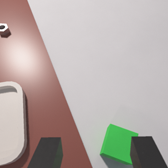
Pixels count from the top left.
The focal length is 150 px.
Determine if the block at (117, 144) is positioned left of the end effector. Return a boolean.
False
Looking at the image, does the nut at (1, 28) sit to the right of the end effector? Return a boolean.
False
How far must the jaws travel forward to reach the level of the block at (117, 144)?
Approximately 2.8 in.
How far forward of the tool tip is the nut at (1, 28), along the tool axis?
Approximately 9.3 in.
